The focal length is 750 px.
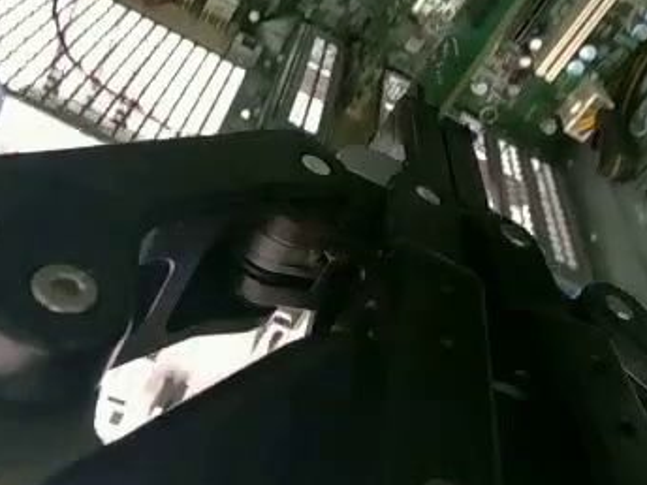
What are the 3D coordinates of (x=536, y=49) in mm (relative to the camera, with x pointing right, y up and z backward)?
(101, 91, -340)

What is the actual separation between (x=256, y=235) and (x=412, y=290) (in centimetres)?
2.9

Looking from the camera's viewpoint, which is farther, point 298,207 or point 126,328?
point 298,207

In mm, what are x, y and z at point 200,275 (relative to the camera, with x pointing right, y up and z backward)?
(-18, -5, -110)

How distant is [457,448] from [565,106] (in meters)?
0.313

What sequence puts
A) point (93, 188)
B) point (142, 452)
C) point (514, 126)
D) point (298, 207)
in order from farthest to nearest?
point (514, 126)
point (298, 207)
point (93, 188)
point (142, 452)

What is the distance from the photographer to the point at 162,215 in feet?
0.302

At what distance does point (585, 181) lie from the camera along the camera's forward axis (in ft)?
1.134

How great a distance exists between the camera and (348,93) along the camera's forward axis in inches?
12.04

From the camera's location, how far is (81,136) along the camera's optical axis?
226 millimetres

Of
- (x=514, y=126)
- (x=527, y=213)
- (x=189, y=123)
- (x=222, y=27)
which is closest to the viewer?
(x=189, y=123)

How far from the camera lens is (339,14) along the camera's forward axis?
1.136 feet

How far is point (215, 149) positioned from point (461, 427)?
5.4cm

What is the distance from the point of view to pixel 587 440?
8.1 cm

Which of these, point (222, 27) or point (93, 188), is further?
point (222, 27)

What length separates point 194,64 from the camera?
311mm

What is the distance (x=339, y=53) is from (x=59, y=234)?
274mm

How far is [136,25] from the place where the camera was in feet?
1.023

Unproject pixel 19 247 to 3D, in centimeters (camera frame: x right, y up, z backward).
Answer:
(-3.1, 0.0, -7.8)

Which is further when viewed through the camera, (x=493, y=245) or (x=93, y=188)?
(x=493, y=245)

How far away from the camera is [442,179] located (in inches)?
5.38

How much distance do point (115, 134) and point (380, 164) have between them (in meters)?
0.140

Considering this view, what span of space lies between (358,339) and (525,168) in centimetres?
28.2
